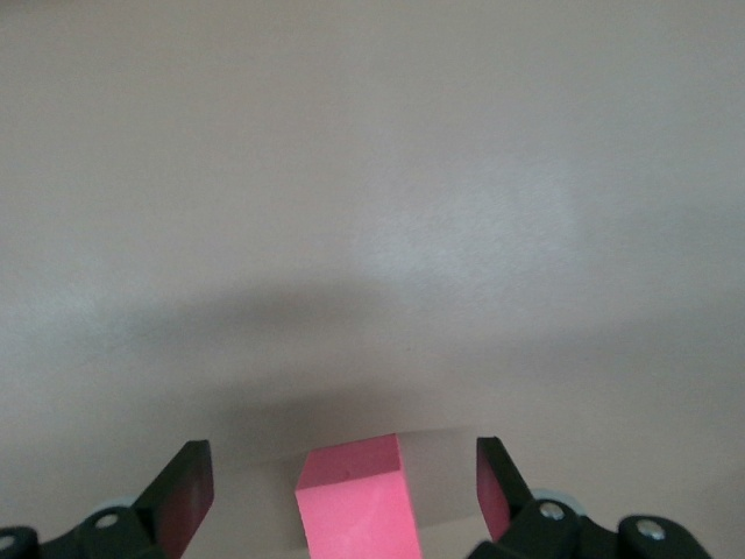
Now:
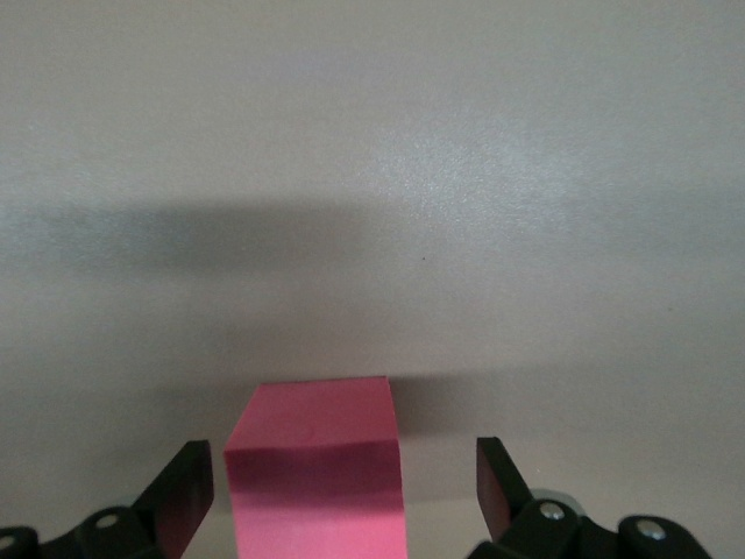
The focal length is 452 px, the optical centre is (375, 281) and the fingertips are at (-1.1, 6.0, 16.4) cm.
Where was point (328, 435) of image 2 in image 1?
[358, 474]
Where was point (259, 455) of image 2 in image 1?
[316, 493]
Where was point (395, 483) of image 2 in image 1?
[406, 502]
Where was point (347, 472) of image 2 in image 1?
[374, 497]
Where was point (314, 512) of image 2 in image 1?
[356, 527]
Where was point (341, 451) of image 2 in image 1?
[368, 483]
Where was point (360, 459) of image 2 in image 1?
[381, 487]
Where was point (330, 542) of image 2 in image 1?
[368, 547]
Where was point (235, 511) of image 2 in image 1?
[306, 532]
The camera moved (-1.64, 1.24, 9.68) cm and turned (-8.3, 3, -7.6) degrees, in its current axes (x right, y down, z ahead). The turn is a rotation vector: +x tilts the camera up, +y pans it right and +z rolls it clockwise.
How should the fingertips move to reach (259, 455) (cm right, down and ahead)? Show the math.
Same point in image 1: (316, 493)
Lens distortion: small
Corrected for the turn = (316, 493) rotated by (8.3, -3, 7.6) degrees = (273, 409)
Disparity in y = 409 − 455 = -46 px
Pixels from centre = 409 − 281 = 128 px
Depth = (focal length × move down − pixels from centre × move ahead) / disparity = (452 × 1.24 − 128 × 9.68) / (-46) = (560.48 − 1239.04) / (-46) = -678.56 / (-46) = 14.8 cm
Right of the camera = (x − centre x) × depth / focal length = (259 − 375) × 14.8 / 452 = -3.8 cm
Down from the camera = (y − centre y) × depth / focal length = (455 − 281) × 14.8 / 452 = 5.7 cm
From the fingertips = (right, down, depth) − fingertips = (-3.8, 5.7, 14.8) − (-1.1, 6.0, 16.4) = (-2.7, -0.3, -1.6) cm
Would closing now pinch that exact spot? maybe
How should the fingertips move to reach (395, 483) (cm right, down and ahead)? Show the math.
Same point in image 1: (406, 502)
Lens distortion: small
Corrected for the turn = (406, 502) rotated by (8.3, -3, 7.6) degrees = (358, 426)
Disparity in y = 426 − 483 = -57 px
Pixels from centre = 426 − 281 = 145 px
Depth = (focal length × move down − pixels from centre × move ahead) / disparity = (452 × 1.24 − 145 × 9.68) / (-57) = (560.48 − 1403.6) / (-57) = -843.12 / (-57) = 14.8 cm
Right of the camera = (x − centre x) × depth / focal length = (395 − 375) × 14.8 / 452 = 0.7 cm
Down from the camera = (y − centre y) × depth / focal length = (483 − 281) × 14.8 / 452 = 6.6 cm
From the fingertips = (right, down, depth) − fingertips = (0.7, 6.6, 14.8) − (-1.1, 6.0, 16.4) = (1.8, 0.6, -1.6) cm
Would closing now pinch that exact spot? yes
